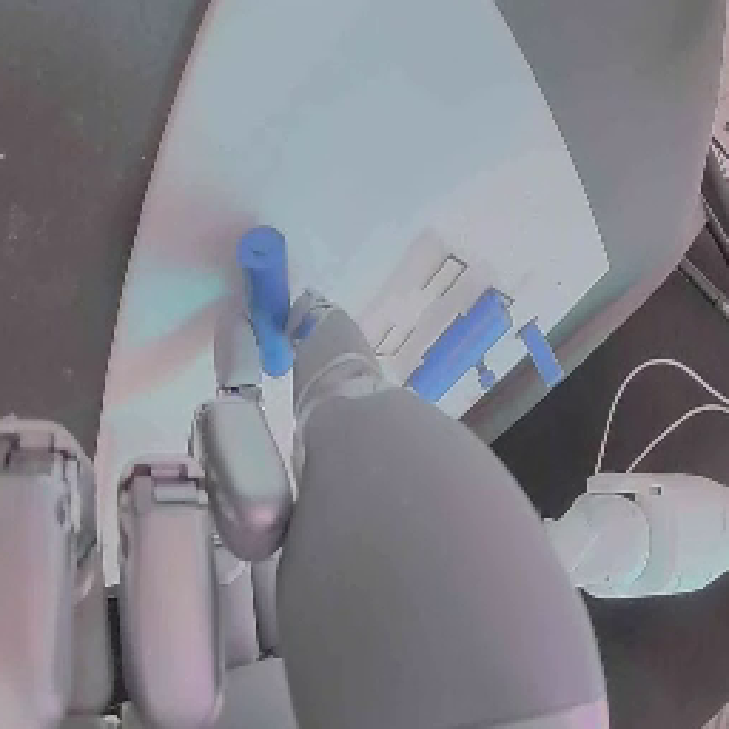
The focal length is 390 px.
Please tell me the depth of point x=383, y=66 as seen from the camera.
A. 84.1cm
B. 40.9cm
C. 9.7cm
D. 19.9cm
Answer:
C. 9.7cm
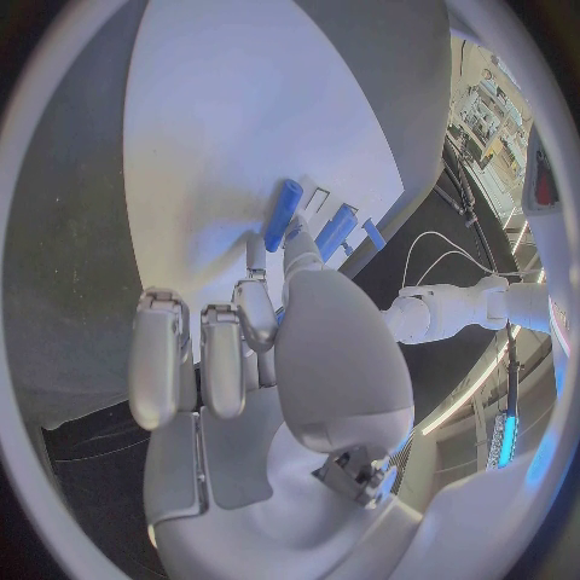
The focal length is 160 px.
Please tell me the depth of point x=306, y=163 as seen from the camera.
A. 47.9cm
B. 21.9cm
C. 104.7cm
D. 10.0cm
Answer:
D. 10.0cm
